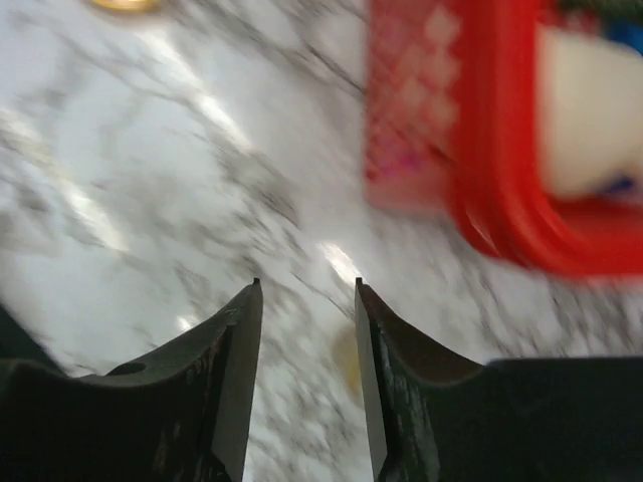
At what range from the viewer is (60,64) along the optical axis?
11.41 inches

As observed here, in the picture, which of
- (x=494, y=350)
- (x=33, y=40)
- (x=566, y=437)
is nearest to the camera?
(x=566, y=437)

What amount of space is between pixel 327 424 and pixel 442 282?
0.15 meters

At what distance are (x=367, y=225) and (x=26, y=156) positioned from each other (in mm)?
263

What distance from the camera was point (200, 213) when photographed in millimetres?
307

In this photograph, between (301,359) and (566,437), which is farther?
(301,359)

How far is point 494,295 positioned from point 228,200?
9.58 inches

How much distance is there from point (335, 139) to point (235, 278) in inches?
5.46

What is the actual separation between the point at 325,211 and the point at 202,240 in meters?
0.10

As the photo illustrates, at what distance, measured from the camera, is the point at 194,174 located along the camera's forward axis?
0.31 m

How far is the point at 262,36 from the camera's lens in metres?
0.31

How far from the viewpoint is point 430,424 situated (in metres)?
0.05

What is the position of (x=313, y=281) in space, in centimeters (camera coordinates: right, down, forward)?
(-0.8, 3.1, 32.2)

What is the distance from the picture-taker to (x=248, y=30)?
12.26 inches

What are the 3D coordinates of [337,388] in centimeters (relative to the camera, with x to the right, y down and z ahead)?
(1.1, 12.0, 32.6)

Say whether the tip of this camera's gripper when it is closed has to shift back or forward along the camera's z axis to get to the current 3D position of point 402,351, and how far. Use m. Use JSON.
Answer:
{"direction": "back", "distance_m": 0.065}

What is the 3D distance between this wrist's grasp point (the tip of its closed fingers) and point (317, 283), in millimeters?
174

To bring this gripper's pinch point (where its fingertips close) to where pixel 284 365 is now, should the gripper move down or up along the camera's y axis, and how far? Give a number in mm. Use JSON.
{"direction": "down", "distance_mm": 79}

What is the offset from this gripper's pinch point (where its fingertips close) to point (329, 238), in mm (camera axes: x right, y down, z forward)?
(10, -23, 175)

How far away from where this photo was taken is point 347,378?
328 mm

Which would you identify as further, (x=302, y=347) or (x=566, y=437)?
(x=302, y=347)

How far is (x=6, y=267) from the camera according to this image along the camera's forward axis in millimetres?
286

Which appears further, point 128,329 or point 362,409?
point 362,409

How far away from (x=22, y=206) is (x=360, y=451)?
327 millimetres

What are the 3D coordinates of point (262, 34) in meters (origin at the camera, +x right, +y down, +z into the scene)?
(-0.049, -0.167, 0.313)

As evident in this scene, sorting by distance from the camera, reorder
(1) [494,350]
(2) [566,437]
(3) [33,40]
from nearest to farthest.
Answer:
(2) [566,437]
(3) [33,40]
(1) [494,350]

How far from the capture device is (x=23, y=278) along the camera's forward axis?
0.29 metres
